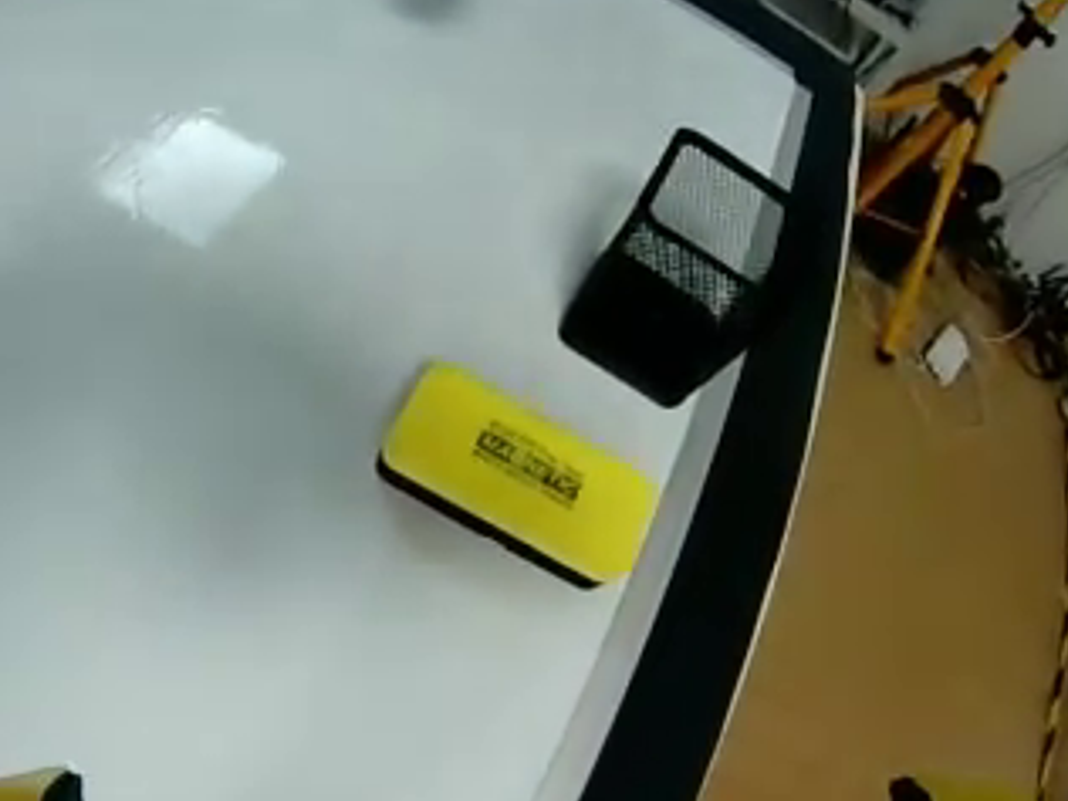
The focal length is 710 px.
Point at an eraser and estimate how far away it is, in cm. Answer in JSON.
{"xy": [522, 468], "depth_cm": 28.1}
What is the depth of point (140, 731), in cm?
23.0
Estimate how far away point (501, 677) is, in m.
0.275
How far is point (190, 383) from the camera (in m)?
0.282
